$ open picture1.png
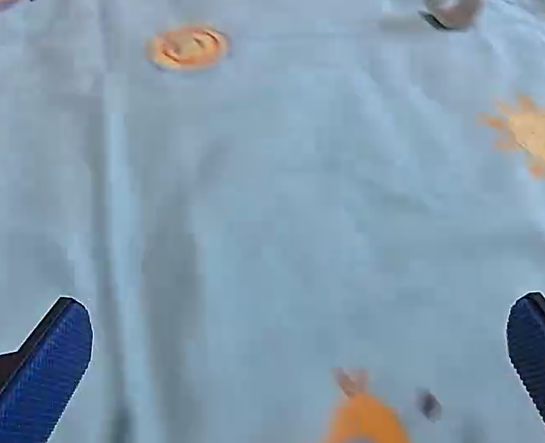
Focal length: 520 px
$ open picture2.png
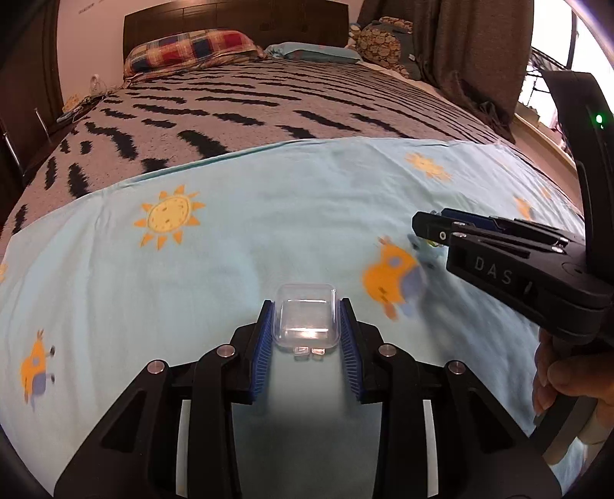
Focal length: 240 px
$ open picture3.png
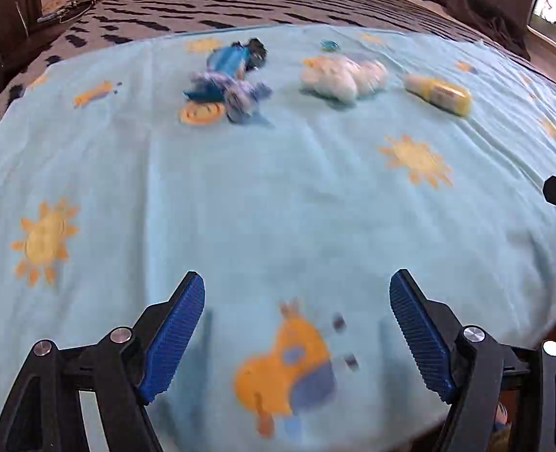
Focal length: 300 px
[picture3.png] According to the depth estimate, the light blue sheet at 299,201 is 18.8 centimeters from the camera.
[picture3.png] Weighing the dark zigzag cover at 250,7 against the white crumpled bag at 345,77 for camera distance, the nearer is the white crumpled bag.
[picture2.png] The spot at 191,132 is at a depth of 29.0 centimeters.
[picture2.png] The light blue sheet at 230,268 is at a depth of 14.5 centimeters.
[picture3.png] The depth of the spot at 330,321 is 14.1 centimeters.
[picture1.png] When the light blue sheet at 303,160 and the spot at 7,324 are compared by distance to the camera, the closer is the spot at 7,324.
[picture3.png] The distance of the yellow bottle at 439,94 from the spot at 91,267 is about 36.2 centimeters.
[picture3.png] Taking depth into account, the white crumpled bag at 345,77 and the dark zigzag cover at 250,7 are 54.7 centimeters apart.
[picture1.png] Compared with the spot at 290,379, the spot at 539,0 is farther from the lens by 18.1 centimeters.
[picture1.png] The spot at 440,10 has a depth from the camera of 29.1 centimeters.
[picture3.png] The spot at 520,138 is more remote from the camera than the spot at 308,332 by 11.6 centimeters.
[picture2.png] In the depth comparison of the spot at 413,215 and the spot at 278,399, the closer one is the spot at 278,399.
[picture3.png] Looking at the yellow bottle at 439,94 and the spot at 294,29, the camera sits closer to the yellow bottle at 439,94.
